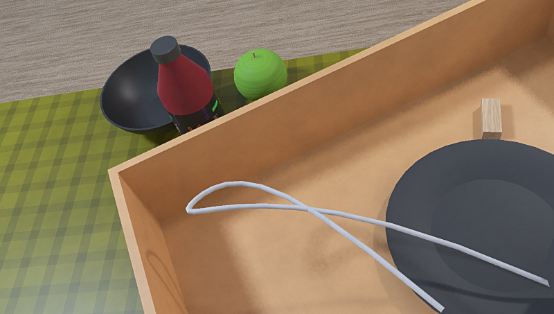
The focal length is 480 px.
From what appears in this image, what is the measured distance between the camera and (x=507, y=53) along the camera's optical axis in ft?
2.173

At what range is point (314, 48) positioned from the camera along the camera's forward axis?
1.925m

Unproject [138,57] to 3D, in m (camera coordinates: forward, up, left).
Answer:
(0.743, 0.153, 0.213)

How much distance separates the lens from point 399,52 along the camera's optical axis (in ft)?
1.871

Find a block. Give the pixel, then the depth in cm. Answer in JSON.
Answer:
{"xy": [490, 118], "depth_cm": 59.1}

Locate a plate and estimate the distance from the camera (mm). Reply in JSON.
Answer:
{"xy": [484, 217], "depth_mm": 533}

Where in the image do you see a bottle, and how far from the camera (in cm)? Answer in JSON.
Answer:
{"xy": [184, 87], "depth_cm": 53.6}

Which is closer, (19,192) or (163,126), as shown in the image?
(163,126)

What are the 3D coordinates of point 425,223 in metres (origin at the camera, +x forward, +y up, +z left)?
(0.540, -0.074, -0.165)

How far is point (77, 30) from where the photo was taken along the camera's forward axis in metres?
2.325

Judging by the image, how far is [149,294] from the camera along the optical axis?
1.423 feet

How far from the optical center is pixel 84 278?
1.954 feet

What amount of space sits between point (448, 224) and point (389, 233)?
67mm

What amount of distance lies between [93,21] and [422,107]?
210.5cm

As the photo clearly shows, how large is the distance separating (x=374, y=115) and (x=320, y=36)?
139.0cm

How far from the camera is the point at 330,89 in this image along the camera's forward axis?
56.9 cm

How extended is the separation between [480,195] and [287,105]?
0.242 meters

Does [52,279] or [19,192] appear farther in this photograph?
[19,192]

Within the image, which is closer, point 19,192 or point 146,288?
point 146,288

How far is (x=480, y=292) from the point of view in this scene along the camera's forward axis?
1.595 ft
